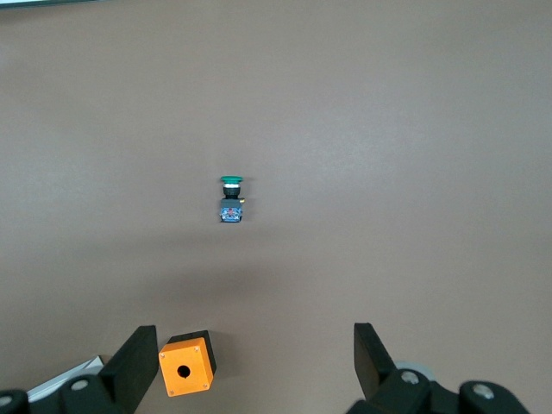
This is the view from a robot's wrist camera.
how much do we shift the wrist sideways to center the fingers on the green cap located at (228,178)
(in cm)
Left by 7.0 centimeters
